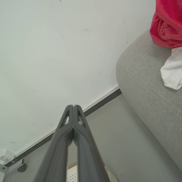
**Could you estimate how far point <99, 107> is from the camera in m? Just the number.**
0.843

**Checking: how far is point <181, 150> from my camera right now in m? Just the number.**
0.217

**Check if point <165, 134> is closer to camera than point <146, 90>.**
Yes

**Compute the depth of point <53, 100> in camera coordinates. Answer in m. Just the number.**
0.746

